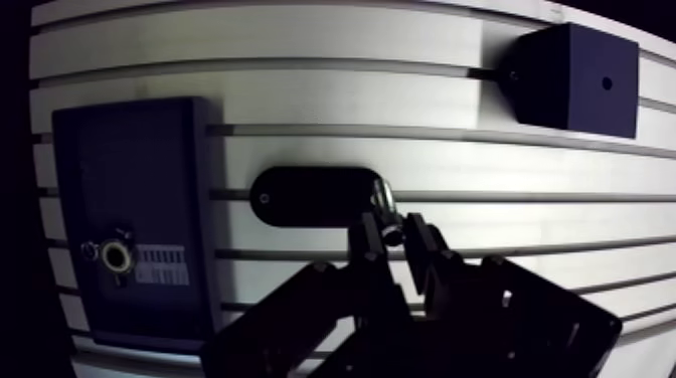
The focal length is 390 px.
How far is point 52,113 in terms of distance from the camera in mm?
241

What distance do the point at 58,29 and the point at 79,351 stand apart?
32.3cm

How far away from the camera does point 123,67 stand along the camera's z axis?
0.27 meters

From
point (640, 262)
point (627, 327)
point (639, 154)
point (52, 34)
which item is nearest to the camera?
point (52, 34)

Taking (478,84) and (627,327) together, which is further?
(627,327)

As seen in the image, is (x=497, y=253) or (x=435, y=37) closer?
(x=435, y=37)

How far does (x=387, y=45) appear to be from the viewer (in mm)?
270

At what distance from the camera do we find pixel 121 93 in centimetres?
27.2

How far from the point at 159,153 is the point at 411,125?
0.20 m

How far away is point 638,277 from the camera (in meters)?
0.33

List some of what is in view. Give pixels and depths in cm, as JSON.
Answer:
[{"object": "dark cube block", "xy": [573, 78], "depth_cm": 20.8}, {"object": "black oval holder", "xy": [306, 194], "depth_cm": 28.0}, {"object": "dark blue rectangular plate", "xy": [136, 216], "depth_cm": 28.9}]

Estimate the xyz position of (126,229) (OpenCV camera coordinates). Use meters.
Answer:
(-0.164, 0.031, 0.291)

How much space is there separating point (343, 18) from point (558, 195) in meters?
0.24

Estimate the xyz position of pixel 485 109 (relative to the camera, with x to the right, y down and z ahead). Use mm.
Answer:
(129, -67, 283)

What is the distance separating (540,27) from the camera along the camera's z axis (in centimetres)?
27.0

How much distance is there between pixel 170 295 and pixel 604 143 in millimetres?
422

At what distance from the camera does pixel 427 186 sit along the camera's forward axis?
0.30m

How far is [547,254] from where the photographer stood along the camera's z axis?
31.5cm
